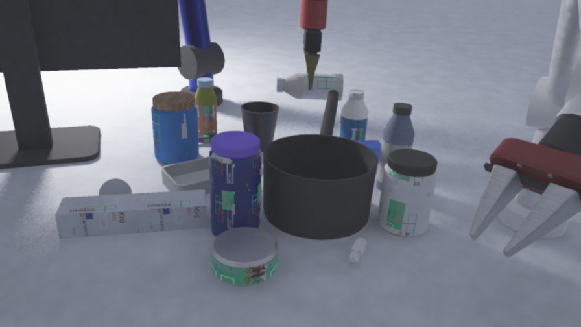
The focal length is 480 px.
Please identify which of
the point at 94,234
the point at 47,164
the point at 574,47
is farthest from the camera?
the point at 47,164

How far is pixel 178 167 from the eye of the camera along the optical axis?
0.827 metres

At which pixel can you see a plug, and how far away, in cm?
(357,250), 63.5 cm

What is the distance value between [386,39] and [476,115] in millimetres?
1023

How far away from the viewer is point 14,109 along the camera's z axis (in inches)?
33.33

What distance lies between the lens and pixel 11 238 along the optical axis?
64.7cm

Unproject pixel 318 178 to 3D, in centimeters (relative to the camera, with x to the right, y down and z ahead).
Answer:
(4.8, 2.5, 81.7)

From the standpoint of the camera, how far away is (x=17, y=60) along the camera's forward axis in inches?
32.12

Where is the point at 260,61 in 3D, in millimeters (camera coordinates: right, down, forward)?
(-104, -349, 1650)

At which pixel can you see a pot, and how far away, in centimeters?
(318,198), 64.8 centimeters

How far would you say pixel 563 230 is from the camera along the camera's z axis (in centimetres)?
70.6

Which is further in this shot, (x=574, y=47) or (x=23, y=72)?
(x=23, y=72)

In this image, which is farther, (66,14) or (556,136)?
(66,14)

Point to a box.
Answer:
(131,213)

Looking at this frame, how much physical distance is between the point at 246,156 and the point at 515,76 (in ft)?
4.385

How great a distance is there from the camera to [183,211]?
0.672 m

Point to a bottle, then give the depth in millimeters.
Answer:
(318, 86), 946 millimeters

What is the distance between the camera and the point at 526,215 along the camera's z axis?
70.1 cm

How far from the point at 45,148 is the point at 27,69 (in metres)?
0.148

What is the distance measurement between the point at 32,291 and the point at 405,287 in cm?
44.2

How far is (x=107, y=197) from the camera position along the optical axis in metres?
0.683
